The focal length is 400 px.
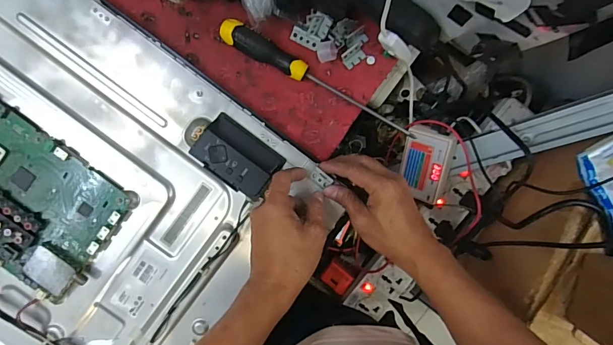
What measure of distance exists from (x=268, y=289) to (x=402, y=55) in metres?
0.28

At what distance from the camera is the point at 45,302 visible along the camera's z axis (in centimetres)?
47.4

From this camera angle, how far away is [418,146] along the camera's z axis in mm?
541

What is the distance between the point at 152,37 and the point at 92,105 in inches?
4.08

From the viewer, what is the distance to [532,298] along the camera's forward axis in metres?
0.43

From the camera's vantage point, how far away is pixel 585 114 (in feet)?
1.49

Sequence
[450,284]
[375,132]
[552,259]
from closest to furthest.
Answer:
[450,284] → [552,259] → [375,132]

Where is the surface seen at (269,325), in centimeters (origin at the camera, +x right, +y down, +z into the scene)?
(-3.2, 13.4, 35.4)

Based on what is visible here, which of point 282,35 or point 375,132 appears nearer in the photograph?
point 282,35

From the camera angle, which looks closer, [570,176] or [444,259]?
[444,259]

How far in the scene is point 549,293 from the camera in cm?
43.0

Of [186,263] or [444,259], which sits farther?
[186,263]

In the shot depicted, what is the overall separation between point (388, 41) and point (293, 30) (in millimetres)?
113

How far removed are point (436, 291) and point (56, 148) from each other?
0.43 m

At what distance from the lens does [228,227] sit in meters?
0.47

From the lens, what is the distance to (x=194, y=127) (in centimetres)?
45.7

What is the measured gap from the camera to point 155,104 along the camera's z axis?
45.3cm

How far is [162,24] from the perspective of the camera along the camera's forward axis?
0.47 metres

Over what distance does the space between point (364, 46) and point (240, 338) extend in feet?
1.09

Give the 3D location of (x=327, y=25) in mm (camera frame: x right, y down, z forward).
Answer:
(24, -162, 445)

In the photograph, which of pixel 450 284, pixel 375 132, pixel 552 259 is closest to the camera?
pixel 450 284

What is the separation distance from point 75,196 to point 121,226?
59 millimetres

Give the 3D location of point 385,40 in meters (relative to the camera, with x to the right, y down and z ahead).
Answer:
(0.081, -0.135, 0.413)
